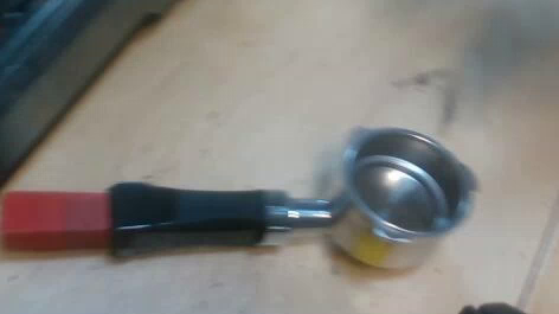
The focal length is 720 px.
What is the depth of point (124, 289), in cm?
32.0
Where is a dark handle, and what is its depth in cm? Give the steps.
Pixel: (154, 218)
Endpoints: (112, 220), (264, 214)
Size in the image = sqrt((264 - 112)^2 + (220 - 214)^2) = 152 px
Physical size: about 6.7 cm
Depth = focal length * physical size / size in the image = 720 * 6.7 / 152 = 31.7 cm
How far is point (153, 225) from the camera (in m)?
0.307
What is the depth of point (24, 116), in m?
0.317
